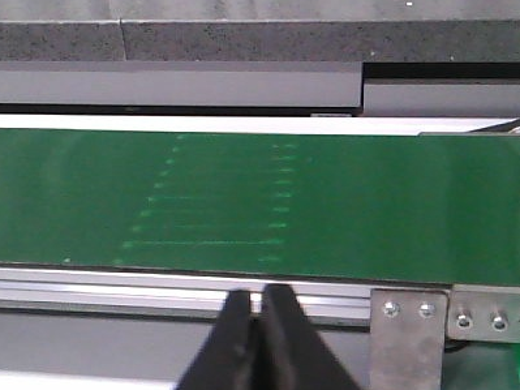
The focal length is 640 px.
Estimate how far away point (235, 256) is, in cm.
31.4
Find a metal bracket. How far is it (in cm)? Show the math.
Pixel: (407, 316)
Endpoints: (370, 346), (443, 346)
Span in pixels = 443 - 370 = 73 px
Real span ≈ 3.3 cm
Distance = focal length × real span / span in pixels = 640 × 3.3 / 73 = 28.9 cm
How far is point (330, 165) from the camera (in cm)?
39.1
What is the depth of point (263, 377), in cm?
9.1
